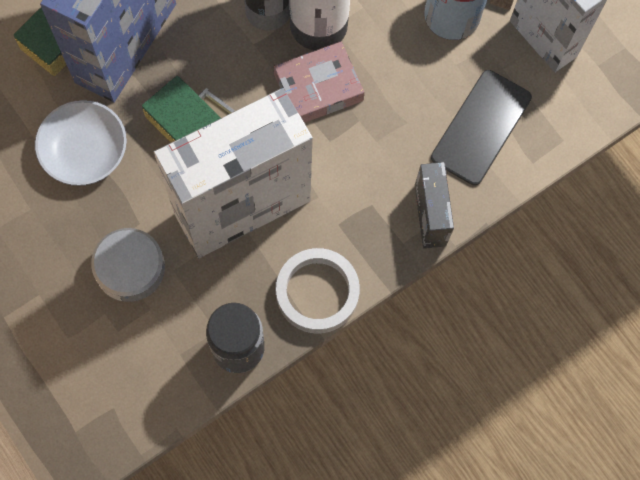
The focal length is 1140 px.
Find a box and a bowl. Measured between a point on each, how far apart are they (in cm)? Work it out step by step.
Box: pixel (238, 172), depth ≈ 120.9 cm
Bowl: pixel (80, 142), depth ≈ 143.7 cm
Offset in the image plane ≈ 22.1 cm
Depth offset = 143.7 - 120.9 = 22.8 cm
Distance = √(offset in the image plane² + depth offset²) = √(22.1² + 22.8²) = 31.8 cm
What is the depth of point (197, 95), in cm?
142.3
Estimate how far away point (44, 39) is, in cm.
143.9
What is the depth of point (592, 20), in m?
1.38
